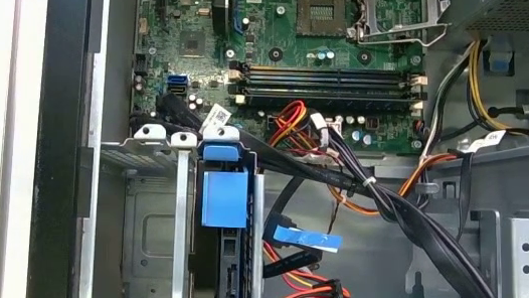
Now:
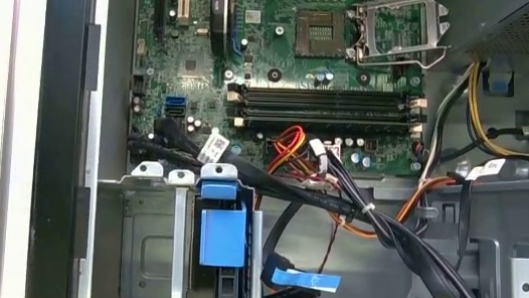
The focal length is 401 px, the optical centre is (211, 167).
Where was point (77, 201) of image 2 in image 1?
[80, 166]
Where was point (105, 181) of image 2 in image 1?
[108, 144]
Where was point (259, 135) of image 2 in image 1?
[261, 113]
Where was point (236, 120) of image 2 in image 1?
[238, 97]
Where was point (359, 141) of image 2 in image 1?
[360, 119]
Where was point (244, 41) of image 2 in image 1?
[246, 20]
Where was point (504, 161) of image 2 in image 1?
[504, 132]
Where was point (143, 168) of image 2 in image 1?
[146, 131]
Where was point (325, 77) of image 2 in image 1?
[326, 56]
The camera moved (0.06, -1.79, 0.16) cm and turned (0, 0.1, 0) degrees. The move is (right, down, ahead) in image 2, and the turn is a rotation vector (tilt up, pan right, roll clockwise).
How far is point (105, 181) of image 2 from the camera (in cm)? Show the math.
Match in image 1: (108, 144)
Lens distortion: small
With the camera's turn undone = (108, 144) rotated by (0, -0.1, 0) degrees = (107, 144)
Parallax in y = 144 − 181 = -37 px
Pixels from centre = 144 − 167 = -23 px
Depth = (focal length × move down − pixels from centre × move ahead) / parallax = (401 × (-1.79) − (-23) × 0.16) / (-37) = (-717.79 − (-3.68)) / (-37) = -714.11 / (-37) = 19.3 cm
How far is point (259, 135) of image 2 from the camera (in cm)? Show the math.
Match in image 1: (261, 113)
Lens distortion: small
With the camera's turn undone = (261, 113) rotated by (0, -0.1, 0) degrees = (260, 113)
Parallax in y = 113 − 135 = -22 px
Pixels from centre = 113 − 167 = -54 px
Depth = (focal length × move down − pixels from centre × move ahead) / parallax = (401 × (-1.79) − (-54) × 0.16) / (-22) = (-717.79 − (-8.64)) / (-22) = -709.15 / (-22) = 32.2 cm
